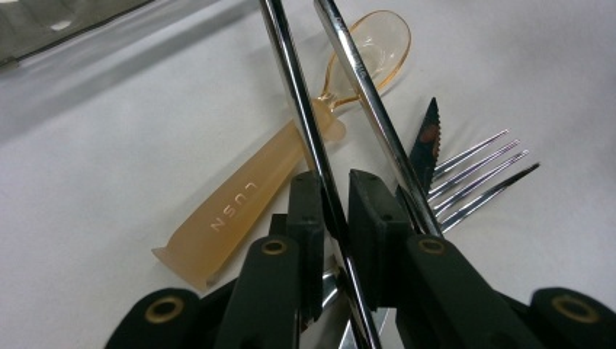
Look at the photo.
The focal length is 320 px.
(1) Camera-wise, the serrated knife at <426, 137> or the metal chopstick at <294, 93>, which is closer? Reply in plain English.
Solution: The metal chopstick sits closer.
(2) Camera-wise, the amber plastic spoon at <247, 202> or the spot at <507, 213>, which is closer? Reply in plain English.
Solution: The amber plastic spoon at <247, 202> sits closer.
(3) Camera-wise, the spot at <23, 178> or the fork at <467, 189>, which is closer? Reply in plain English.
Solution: The spot at <23, 178> sits closer.
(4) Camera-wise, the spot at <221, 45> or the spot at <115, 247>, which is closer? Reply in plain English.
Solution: The spot at <115, 247> sits closer.
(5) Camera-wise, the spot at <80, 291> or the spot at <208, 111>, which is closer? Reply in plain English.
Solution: The spot at <80, 291> sits closer.
